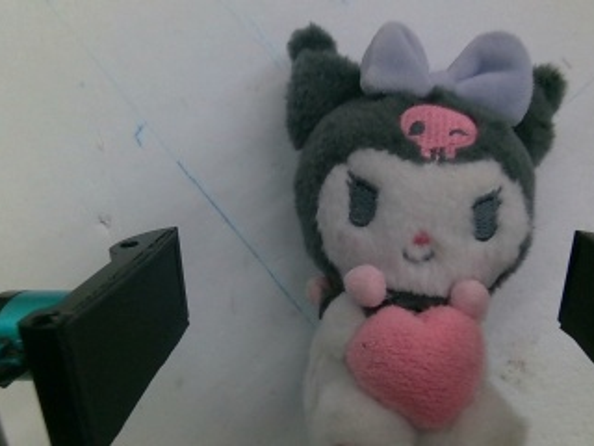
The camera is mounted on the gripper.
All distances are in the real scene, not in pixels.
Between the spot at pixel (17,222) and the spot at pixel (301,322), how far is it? 10.5 centimetres
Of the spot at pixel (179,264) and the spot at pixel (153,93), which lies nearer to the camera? the spot at pixel (179,264)
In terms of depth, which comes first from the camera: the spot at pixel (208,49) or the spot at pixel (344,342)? the spot at pixel (344,342)
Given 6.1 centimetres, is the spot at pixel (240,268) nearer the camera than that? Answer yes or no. no
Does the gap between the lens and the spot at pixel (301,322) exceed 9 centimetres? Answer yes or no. yes
